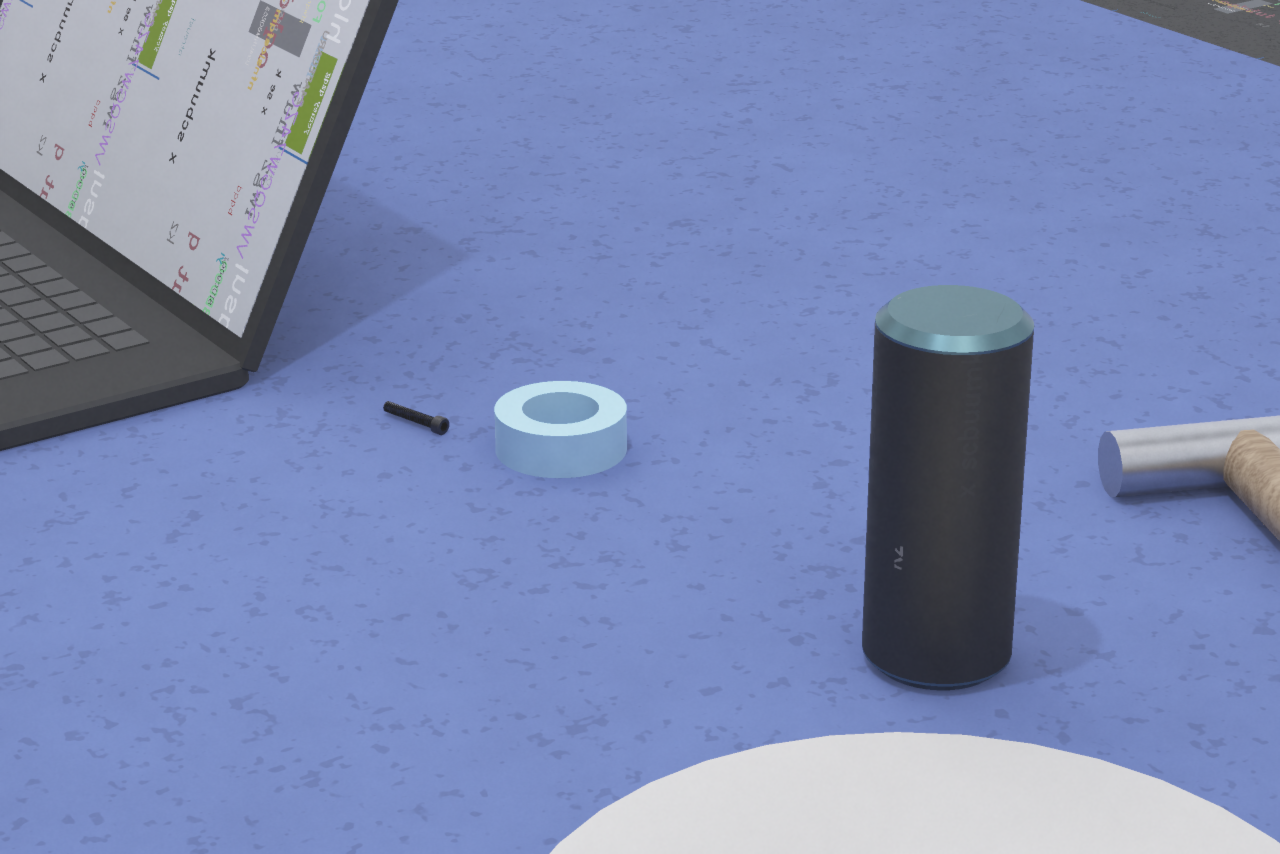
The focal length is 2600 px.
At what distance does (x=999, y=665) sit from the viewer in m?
0.906

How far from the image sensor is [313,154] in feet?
3.685

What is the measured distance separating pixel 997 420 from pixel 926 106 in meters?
0.665

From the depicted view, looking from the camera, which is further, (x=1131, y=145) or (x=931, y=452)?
(x=1131, y=145)

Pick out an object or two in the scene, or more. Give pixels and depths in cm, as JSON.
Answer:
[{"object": "can", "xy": [945, 484], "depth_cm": 86.6}]

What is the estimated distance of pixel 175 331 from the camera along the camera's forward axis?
1165 mm

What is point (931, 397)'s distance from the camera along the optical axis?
0.854 m

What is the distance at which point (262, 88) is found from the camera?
116.4 centimetres

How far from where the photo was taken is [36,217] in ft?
4.259

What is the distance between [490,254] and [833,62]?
374mm

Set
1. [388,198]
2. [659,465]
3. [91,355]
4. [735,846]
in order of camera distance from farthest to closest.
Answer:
[388,198] → [91,355] → [659,465] → [735,846]

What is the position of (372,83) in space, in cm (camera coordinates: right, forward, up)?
(-15.9, 153.8, 20.4)

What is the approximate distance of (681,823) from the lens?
2.651 feet

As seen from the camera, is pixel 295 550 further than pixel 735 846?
Yes

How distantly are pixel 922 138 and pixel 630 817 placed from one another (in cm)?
71.5

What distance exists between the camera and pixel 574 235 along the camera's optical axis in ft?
4.292

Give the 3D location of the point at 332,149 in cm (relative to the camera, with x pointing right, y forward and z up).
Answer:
(-13.3, 111.9, 12.0)

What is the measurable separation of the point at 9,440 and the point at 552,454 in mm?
228
